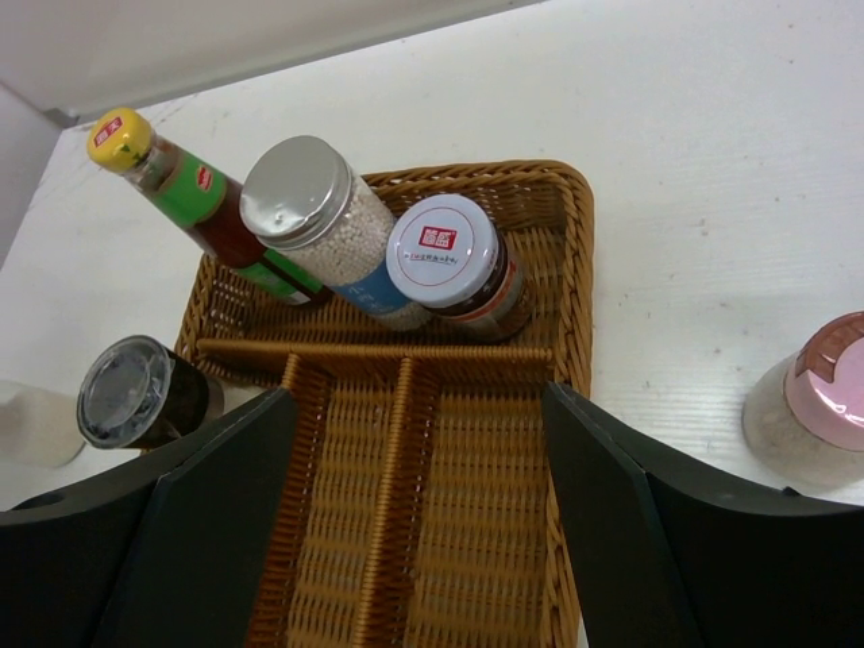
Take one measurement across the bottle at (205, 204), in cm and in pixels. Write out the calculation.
Actual size ≈ 18.5 cm
Opposite edges: (100, 119), (323, 300)
Apparent size = √((323 - 100)² + (300 - 119)²) = 287 px
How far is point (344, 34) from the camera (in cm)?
55.4
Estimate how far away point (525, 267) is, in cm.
36.2
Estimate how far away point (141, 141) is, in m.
0.266
